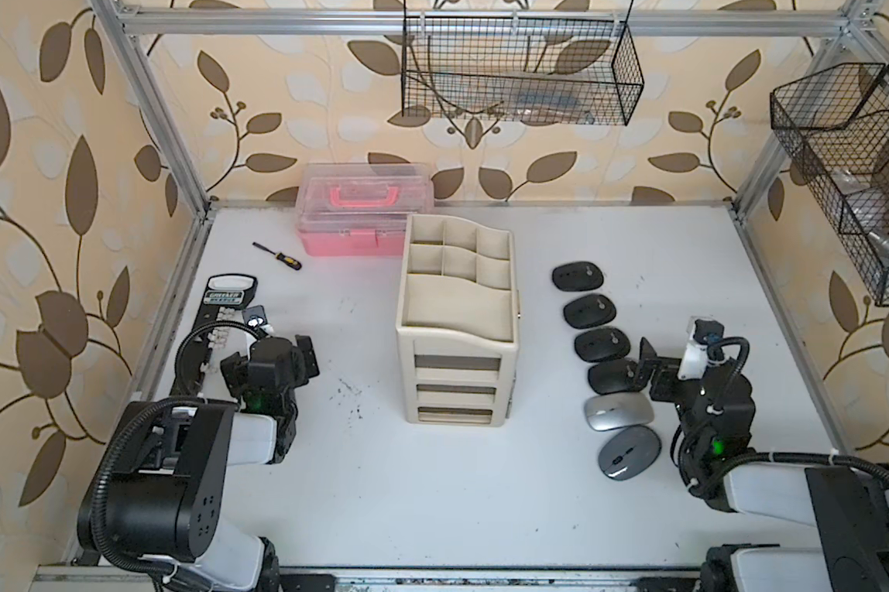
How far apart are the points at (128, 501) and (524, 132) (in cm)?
91.3
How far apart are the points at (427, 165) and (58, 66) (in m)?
0.63
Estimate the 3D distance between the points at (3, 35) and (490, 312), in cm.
72.2
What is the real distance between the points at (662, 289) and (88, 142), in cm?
102.7
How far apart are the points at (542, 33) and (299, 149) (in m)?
0.53
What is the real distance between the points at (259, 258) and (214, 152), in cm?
23.8
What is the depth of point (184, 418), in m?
0.53
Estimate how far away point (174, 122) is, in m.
1.12
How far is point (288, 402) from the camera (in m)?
0.77
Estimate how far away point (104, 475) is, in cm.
43.1
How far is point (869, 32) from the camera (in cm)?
90.1
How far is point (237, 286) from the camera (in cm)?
108.6
